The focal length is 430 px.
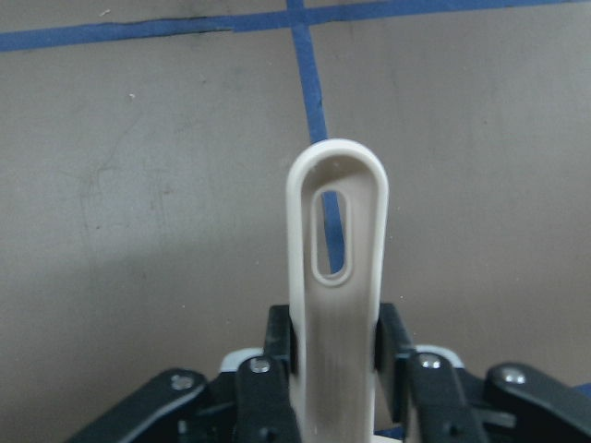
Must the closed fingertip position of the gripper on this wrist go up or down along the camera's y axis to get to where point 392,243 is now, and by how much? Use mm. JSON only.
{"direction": "up", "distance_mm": 26}

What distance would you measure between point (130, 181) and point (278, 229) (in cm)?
8.2

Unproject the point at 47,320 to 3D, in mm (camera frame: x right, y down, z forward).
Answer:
(-130, 51, 220)

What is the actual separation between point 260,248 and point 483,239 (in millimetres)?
129

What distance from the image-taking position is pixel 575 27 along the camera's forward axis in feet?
0.876

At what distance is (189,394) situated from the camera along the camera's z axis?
9.9 cm

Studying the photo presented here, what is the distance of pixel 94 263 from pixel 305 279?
0.130 m

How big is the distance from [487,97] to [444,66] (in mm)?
31

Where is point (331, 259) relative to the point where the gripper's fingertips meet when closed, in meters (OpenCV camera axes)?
(0.005, -0.017, 0.080)

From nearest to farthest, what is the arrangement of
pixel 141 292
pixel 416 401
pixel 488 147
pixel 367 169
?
pixel 416 401 → pixel 367 169 → pixel 141 292 → pixel 488 147

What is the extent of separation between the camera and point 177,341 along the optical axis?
227 millimetres

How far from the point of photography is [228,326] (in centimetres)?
23.1

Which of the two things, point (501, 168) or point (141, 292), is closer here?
point (141, 292)

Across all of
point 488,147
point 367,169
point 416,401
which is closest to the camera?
point 416,401

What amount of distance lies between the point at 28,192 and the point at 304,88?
0.156 meters

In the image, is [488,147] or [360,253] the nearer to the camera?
[360,253]

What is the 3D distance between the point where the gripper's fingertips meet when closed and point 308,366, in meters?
0.020

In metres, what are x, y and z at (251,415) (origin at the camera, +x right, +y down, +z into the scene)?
(-0.010, 0.037, 0.083)

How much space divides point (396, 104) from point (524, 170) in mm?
87

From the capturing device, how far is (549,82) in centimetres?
26.3

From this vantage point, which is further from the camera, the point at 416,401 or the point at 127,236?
the point at 127,236

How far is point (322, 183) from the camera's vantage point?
0.142 metres

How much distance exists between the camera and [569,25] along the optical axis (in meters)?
0.267

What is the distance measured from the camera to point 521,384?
0.099 m

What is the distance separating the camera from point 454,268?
249 millimetres

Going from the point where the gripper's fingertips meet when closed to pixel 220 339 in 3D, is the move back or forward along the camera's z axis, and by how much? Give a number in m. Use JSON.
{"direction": "forward", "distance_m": 0.071}

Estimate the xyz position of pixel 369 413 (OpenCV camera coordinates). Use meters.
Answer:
(0.025, 0.073, 0.163)
